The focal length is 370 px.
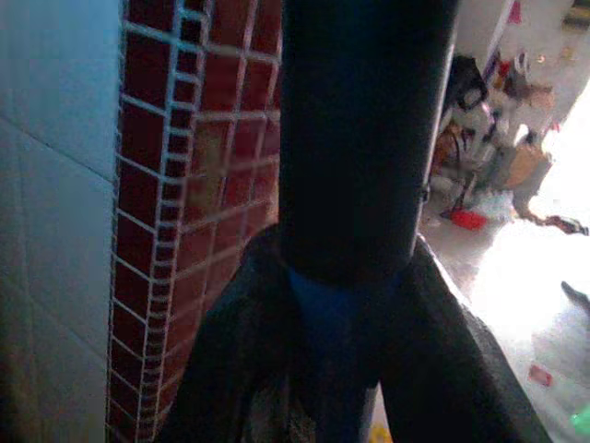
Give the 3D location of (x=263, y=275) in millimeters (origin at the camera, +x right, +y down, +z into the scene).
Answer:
(-6, 10, 64)

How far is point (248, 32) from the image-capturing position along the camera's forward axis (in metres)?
0.26

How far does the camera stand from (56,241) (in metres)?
0.41

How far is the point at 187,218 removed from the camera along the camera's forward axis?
0.30m

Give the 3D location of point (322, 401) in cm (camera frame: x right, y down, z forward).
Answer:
(0.5, 3.7, 7.5)

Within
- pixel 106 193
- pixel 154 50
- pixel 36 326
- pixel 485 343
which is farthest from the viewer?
pixel 36 326

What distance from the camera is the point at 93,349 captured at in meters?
0.43

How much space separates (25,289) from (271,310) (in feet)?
1.85

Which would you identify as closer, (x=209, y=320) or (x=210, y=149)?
(x=209, y=320)

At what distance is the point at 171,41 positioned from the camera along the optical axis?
0.768 ft

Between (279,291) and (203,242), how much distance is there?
27.7cm

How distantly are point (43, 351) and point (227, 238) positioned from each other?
0.36 meters

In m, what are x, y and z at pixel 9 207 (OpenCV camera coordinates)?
(-0.346, -0.012, 0.451)

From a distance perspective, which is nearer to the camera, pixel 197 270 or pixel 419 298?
pixel 419 298

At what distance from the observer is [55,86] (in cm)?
32.9

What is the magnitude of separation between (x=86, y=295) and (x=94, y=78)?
23.3 cm

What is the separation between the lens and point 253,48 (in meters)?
0.28

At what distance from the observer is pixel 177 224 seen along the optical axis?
11.57 inches

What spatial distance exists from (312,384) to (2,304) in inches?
25.77

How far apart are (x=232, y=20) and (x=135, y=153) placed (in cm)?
12.0

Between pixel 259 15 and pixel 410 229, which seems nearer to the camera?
pixel 410 229

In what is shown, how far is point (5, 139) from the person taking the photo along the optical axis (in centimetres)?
41.0

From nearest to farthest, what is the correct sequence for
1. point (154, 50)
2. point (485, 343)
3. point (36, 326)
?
point (485, 343) < point (154, 50) < point (36, 326)
